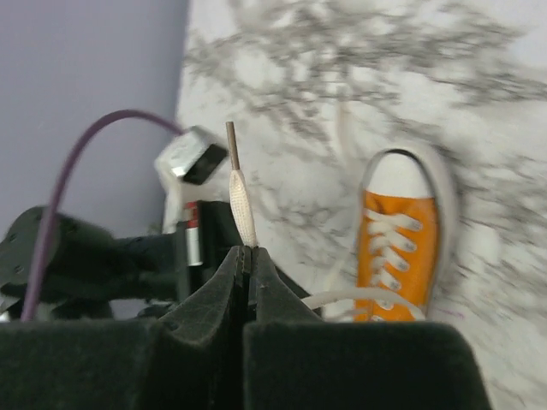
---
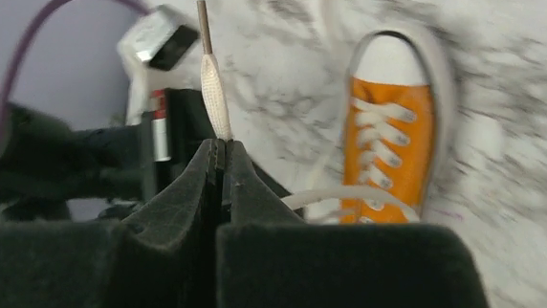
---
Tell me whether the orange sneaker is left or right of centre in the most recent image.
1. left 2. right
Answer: 2
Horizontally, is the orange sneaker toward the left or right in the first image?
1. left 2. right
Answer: 2
